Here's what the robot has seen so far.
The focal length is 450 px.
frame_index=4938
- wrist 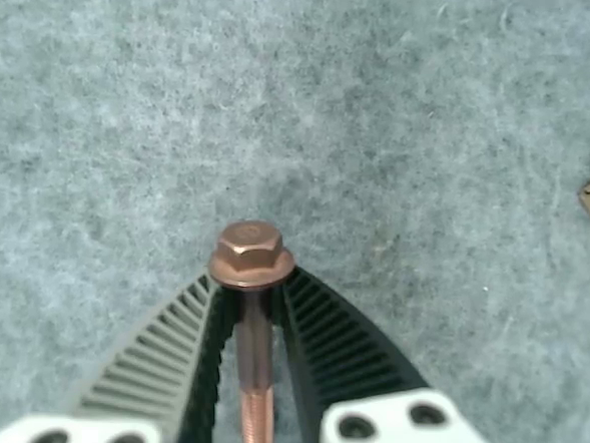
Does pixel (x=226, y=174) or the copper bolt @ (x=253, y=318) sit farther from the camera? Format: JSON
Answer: {"value": "pixel (x=226, y=174)"}
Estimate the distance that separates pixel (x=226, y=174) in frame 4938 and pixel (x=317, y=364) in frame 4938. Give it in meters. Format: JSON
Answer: {"value_m": 0.076}
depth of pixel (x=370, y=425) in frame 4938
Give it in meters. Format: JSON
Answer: {"value_m": 0.075}
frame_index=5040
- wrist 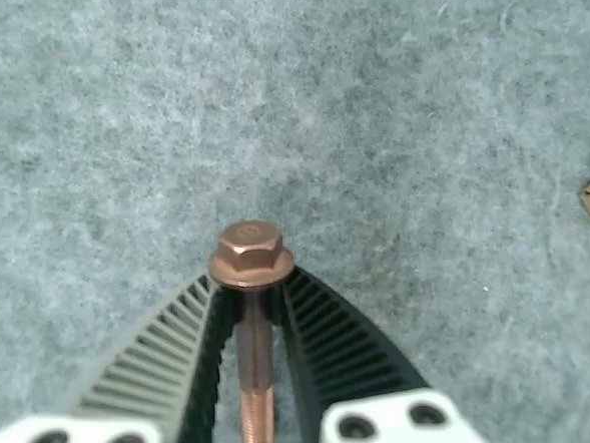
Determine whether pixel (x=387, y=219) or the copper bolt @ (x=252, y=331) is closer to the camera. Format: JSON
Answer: {"value": "copper bolt @ (x=252, y=331)"}
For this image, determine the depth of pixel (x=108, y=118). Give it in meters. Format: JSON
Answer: {"value_m": 0.145}
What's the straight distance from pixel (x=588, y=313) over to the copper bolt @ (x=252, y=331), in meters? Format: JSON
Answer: {"value_m": 0.144}
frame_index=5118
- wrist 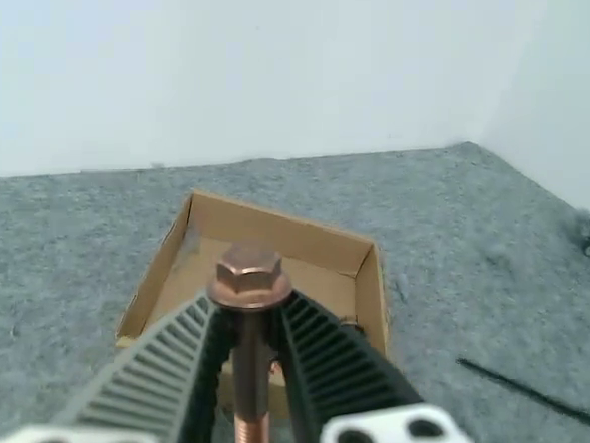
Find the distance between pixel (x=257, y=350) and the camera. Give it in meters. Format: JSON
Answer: {"value_m": 0.124}
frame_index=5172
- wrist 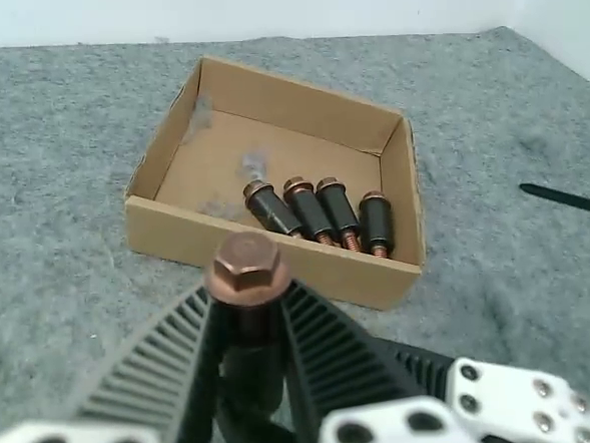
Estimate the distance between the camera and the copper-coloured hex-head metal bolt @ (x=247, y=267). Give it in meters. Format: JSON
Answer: {"value_m": 0.107}
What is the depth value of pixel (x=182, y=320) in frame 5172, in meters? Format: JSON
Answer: {"value_m": 0.102}
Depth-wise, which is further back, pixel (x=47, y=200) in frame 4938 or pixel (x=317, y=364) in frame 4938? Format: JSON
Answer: {"value": "pixel (x=47, y=200) in frame 4938"}
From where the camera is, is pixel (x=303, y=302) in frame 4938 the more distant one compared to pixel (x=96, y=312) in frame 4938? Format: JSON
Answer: {"value": false}
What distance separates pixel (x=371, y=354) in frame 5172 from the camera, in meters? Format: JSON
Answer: {"value_m": 0.091}
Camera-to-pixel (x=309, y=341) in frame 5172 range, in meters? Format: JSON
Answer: {"value_m": 0.096}
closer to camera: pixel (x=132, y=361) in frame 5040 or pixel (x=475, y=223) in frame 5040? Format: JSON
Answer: {"value": "pixel (x=132, y=361) in frame 5040"}
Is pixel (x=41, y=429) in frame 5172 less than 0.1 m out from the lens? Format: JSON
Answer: {"value": true}
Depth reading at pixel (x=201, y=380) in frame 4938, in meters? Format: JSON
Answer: {"value_m": 0.091}
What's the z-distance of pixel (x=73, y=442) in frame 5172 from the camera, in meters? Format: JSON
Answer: {"value_m": 0.069}
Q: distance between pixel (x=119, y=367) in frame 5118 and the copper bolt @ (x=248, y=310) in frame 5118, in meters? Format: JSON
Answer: {"value_m": 0.033}
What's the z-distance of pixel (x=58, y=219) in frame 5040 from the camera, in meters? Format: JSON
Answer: {"value_m": 0.140}
